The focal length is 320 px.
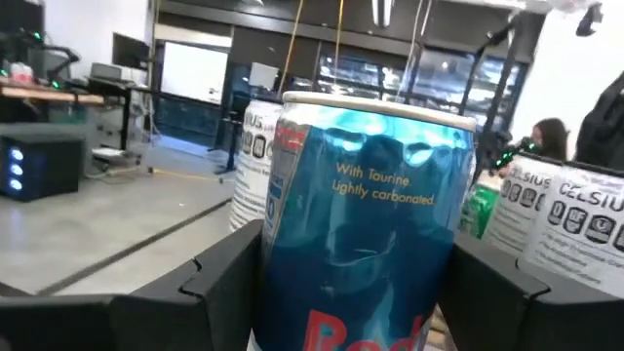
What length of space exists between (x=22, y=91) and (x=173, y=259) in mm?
1538

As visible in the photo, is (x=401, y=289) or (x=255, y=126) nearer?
(x=401, y=289)

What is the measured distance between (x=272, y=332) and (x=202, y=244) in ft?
7.45

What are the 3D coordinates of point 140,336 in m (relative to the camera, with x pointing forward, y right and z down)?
(0.042, -0.023, 0.021)

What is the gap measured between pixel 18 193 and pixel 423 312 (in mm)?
2934

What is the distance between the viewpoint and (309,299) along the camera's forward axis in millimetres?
74

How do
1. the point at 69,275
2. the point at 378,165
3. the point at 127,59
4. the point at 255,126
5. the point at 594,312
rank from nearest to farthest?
the point at 594,312 < the point at 378,165 < the point at 255,126 < the point at 69,275 < the point at 127,59

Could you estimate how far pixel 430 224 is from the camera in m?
0.07

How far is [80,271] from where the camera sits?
1.62m

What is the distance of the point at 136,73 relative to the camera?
3.09 meters

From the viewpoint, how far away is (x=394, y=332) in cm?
7.6

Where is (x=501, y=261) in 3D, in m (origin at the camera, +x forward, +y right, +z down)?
(0.072, 0.043, 0.019)

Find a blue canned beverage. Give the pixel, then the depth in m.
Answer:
(366, 224), 0.070 m

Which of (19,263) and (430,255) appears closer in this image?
(430,255)

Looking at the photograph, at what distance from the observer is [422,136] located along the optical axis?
2.74 inches

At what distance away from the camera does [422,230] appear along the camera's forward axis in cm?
7.3

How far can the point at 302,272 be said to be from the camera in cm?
7.4
